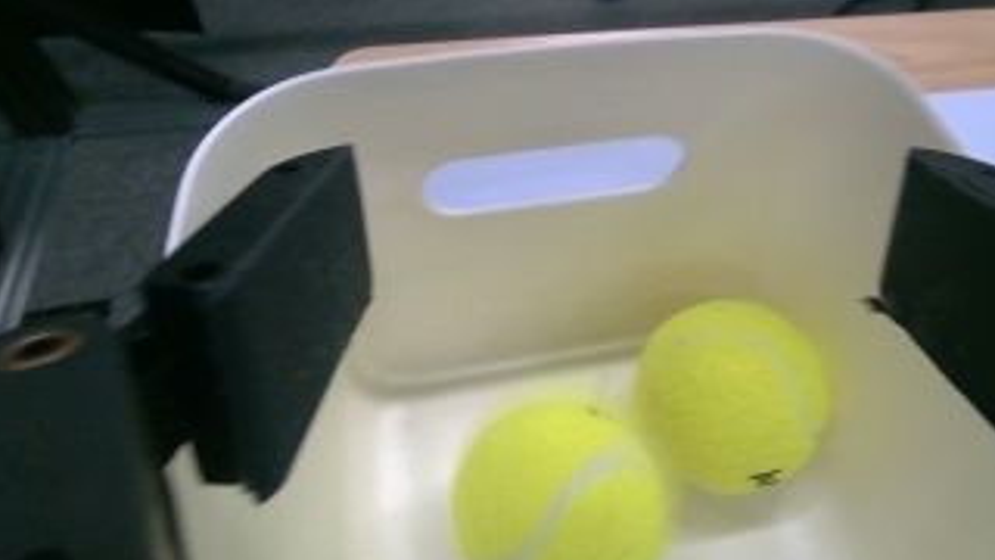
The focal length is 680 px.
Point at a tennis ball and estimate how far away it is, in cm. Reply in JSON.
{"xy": [558, 502], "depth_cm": 18.8}
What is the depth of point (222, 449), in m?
0.074
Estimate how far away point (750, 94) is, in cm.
20.1
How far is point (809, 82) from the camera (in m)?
0.194
